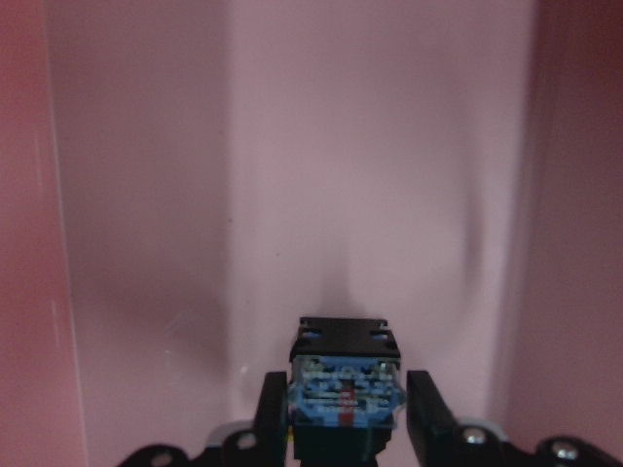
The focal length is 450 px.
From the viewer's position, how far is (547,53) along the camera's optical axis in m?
0.146

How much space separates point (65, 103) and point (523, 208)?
6.16 inches

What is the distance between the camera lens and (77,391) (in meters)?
0.162

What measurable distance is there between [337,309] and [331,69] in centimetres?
8.3

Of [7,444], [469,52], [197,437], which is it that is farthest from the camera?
[197,437]

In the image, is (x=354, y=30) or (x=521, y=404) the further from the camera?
(x=521, y=404)

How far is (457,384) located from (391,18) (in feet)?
0.433

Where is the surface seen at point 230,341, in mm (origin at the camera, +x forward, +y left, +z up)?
(166, 30, -39)

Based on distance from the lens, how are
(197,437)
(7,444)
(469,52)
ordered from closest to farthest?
(7,444)
(469,52)
(197,437)

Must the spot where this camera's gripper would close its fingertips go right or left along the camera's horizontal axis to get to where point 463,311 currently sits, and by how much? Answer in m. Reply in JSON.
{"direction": "right", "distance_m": 0.043}

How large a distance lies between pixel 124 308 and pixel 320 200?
8.0cm

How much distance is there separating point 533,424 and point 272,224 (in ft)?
0.422

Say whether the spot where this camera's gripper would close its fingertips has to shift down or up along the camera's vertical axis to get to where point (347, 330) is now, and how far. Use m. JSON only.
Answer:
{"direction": "up", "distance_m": 0.025}

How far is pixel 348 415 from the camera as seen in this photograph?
13.9cm

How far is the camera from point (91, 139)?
0.485ft

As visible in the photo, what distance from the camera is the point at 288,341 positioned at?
0.166 meters

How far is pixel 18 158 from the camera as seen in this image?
0.127 metres

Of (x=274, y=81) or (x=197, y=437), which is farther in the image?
(x=197, y=437)

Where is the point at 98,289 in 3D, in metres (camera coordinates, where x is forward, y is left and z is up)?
(0.159, 0.075, -0.019)

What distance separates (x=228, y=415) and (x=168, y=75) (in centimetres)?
12.4

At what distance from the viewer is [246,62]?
14.5cm

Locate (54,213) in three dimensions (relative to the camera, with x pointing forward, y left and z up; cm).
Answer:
(14.5, 8.3, 0.7)

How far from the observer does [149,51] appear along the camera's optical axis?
0.143 meters

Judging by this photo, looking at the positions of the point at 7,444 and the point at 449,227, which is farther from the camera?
the point at 449,227

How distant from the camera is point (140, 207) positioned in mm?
153

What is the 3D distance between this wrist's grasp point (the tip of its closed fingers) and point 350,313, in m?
0.029

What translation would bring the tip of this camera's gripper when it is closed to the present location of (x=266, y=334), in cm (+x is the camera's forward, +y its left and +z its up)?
(0.5, 2.9, 2.1)
